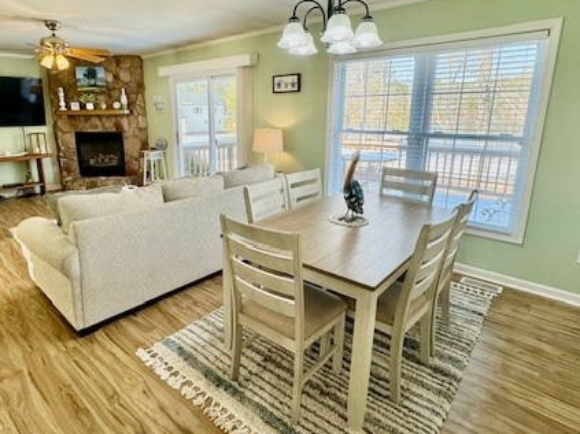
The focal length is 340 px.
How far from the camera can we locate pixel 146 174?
18.3 feet

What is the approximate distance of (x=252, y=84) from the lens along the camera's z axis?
4.16m

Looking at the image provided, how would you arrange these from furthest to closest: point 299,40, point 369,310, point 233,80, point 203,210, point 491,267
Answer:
point 233,80
point 491,267
point 203,210
point 299,40
point 369,310

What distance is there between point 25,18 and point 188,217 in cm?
278

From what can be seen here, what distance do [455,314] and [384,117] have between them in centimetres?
183

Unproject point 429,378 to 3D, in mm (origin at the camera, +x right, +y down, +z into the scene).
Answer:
(708, 841, 2006)

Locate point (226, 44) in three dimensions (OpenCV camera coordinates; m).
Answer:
(-0.87, -2.31, 4.30)

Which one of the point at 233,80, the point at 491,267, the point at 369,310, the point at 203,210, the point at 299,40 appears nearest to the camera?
the point at 369,310

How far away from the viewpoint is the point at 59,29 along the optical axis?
343cm

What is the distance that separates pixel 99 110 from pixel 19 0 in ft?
9.82

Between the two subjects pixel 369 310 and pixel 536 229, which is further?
pixel 536 229

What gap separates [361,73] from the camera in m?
3.42

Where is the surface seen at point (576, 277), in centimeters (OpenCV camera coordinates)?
(204, 41, 287)

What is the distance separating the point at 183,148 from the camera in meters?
5.43

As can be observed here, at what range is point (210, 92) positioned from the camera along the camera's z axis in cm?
479

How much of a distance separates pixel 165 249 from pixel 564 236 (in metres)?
2.93

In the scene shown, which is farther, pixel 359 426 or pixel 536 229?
pixel 536 229

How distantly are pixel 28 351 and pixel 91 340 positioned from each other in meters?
0.35

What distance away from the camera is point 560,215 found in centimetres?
283

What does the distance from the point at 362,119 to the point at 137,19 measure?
2.58 metres

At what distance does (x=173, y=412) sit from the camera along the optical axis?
1655 mm

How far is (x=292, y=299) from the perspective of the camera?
150cm

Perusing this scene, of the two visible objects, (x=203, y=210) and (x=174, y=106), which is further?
(x=174, y=106)
